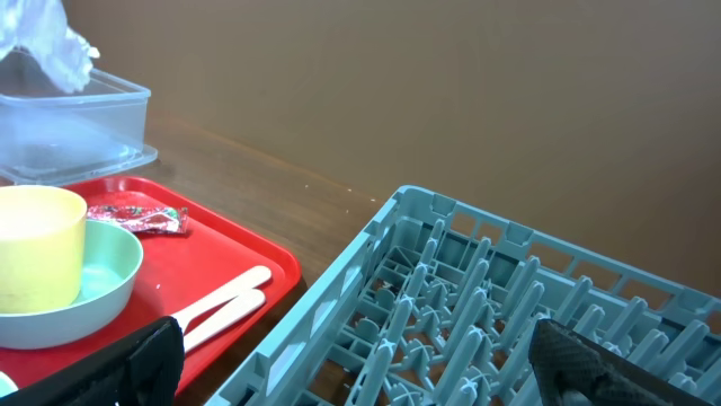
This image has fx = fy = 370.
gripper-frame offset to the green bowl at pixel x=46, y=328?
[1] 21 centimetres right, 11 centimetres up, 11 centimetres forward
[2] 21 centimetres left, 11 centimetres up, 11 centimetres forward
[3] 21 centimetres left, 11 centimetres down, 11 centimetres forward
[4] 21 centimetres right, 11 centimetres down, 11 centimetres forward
3
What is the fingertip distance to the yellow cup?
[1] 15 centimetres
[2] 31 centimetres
2
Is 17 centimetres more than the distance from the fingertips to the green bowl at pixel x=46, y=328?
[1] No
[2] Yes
1
